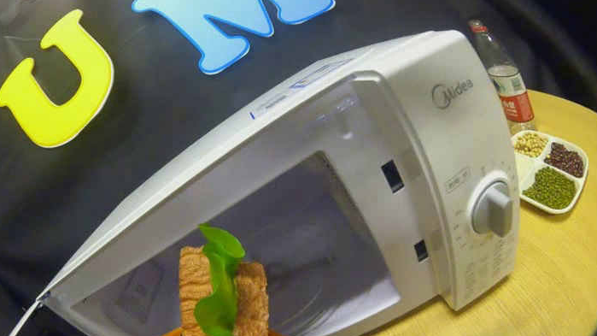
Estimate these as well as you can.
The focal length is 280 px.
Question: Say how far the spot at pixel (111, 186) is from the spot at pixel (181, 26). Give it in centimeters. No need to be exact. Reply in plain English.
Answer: I get 41 cm.

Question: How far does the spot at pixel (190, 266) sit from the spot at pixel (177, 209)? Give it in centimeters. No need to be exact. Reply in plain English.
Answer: Close to 5 cm.

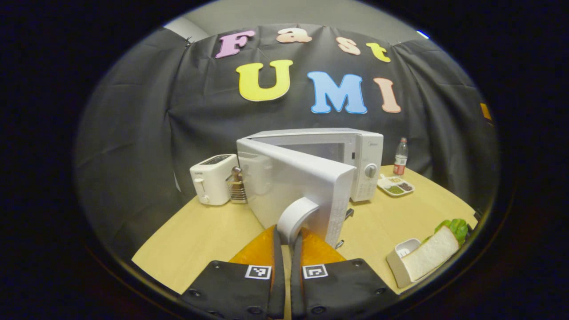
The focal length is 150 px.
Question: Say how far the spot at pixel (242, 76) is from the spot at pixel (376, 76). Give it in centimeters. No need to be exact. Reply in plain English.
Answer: I get 92 cm.

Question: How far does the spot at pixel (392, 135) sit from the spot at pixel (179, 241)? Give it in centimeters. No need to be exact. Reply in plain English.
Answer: Close to 128 cm.

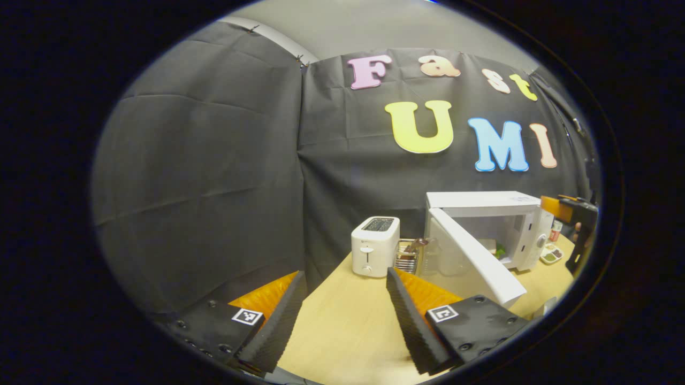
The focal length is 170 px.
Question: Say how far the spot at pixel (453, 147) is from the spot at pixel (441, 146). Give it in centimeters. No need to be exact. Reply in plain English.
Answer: I get 6 cm.

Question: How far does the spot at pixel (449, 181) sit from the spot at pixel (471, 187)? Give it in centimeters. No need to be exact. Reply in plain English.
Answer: Close to 13 cm.

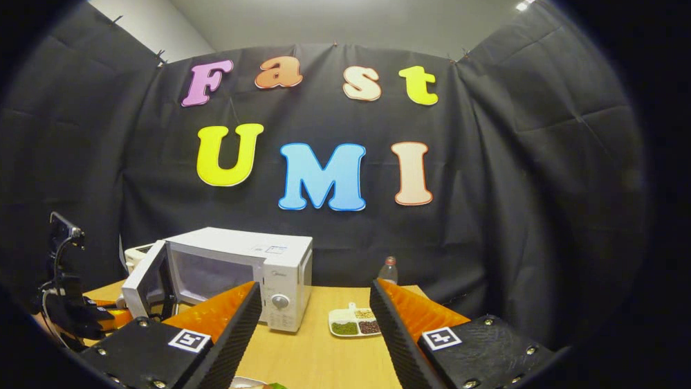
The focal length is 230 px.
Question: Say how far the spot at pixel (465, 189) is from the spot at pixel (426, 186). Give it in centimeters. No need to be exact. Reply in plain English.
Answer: I get 19 cm.

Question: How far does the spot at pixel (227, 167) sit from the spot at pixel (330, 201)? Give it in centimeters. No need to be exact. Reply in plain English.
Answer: Close to 48 cm.

